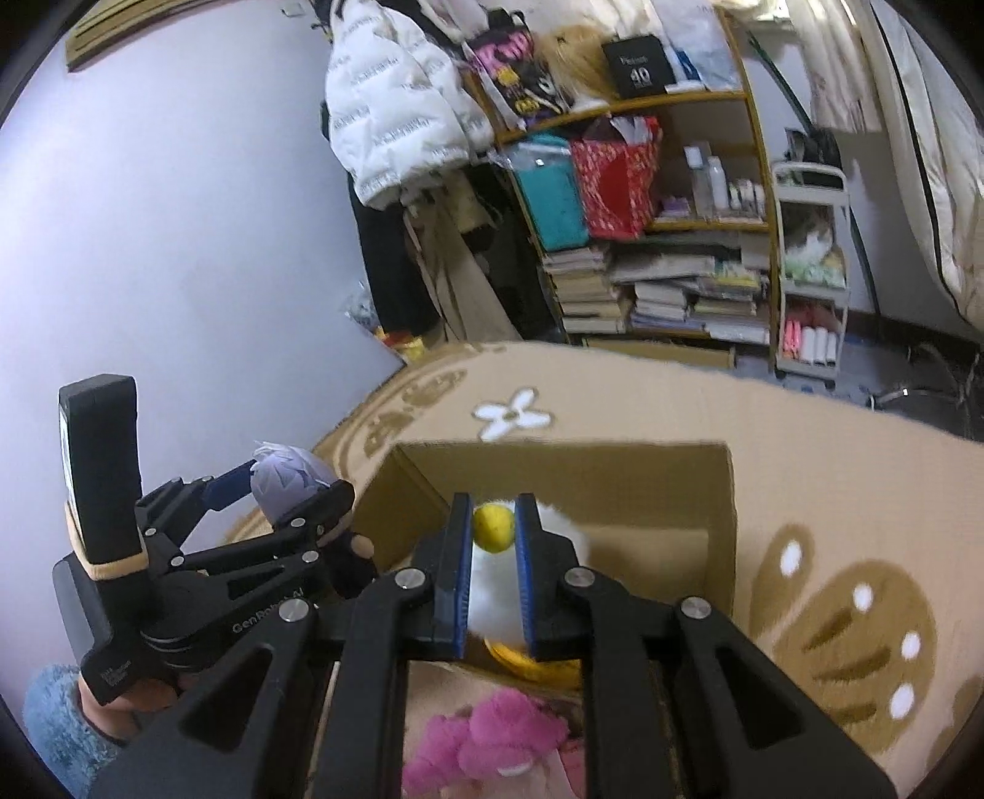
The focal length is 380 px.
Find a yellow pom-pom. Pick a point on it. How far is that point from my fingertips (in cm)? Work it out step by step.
Where the fingertips would meet: at (494, 512), depth ≈ 12.9 cm
Yellow pom-pom: at (495, 523), depth ≈ 12.0 cm
Forward = object depth − fingertip depth = 12.0 − 12.9 = -0.9 cm
Right of the fingertips ≈ 0.1 cm
Down from the fingertips ≈ 0.1 cm
Distance = √(forward² + right² + down²) = √((-0.9)² + 0.1² + 0.1²) = 0.9 cm
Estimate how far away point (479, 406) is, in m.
0.491
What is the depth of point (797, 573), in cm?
19.2
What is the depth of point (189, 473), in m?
0.953
